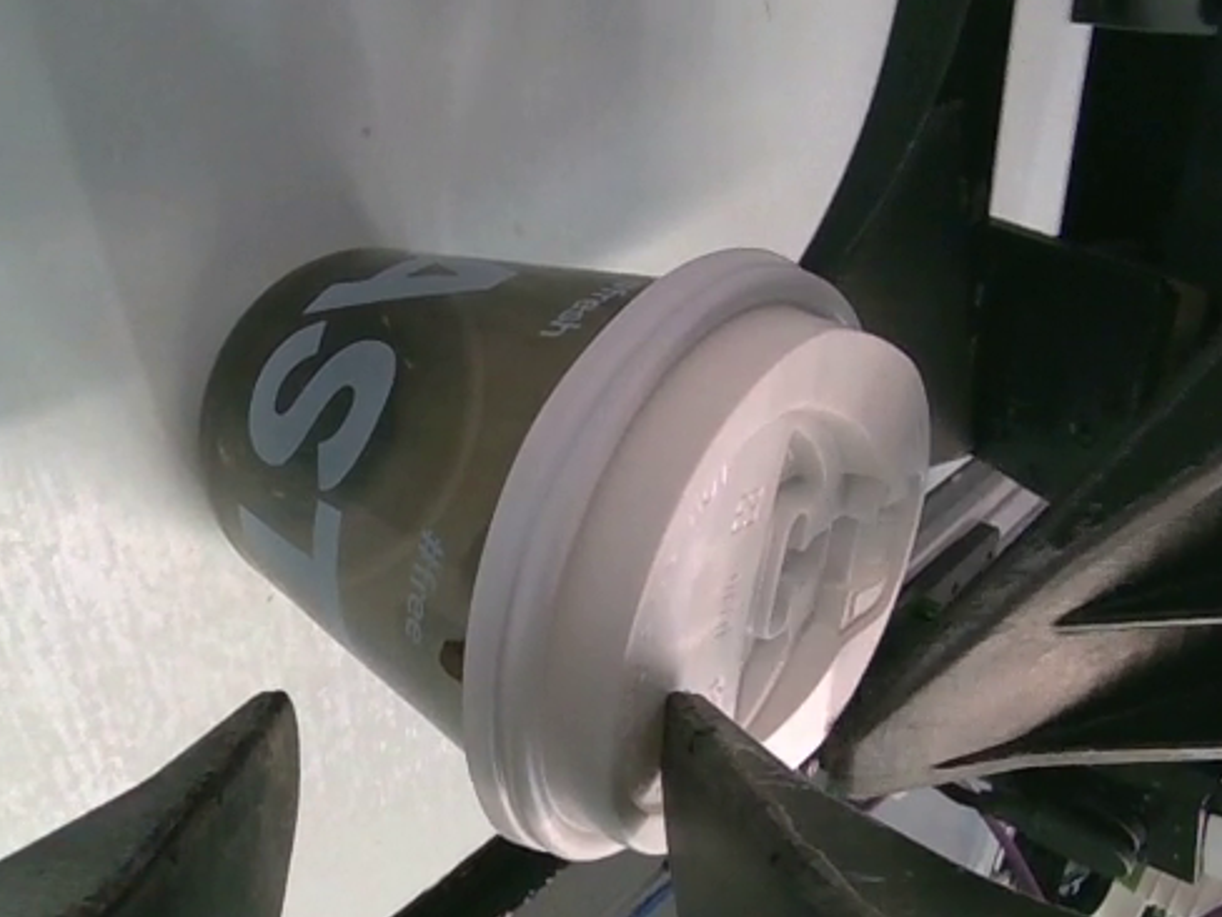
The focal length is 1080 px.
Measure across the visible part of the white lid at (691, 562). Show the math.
Actual size: about 8.0 cm
Edges: (581, 859), (801, 272)
Apparent size = sqrt((801 - 581)^2 + (859 - 272)^2) = 627 px
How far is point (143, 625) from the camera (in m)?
0.202
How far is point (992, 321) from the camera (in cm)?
21.1
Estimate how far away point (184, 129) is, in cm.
17.2
